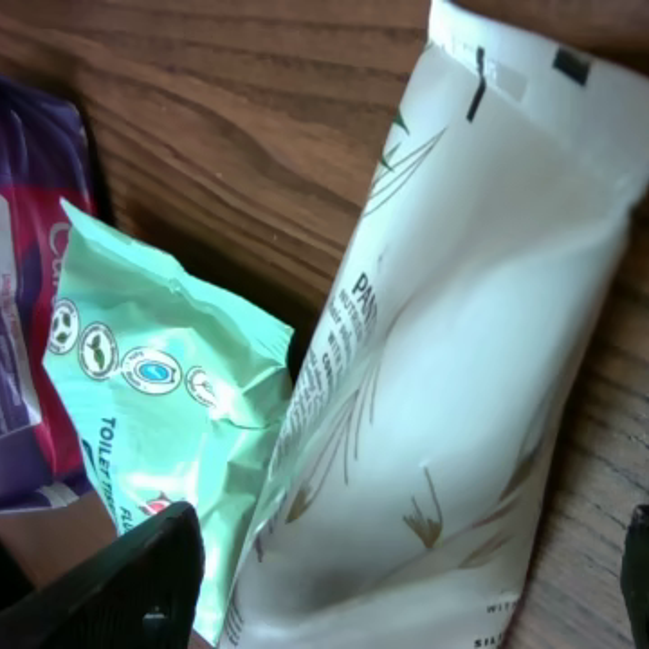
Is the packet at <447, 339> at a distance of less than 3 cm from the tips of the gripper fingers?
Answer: no
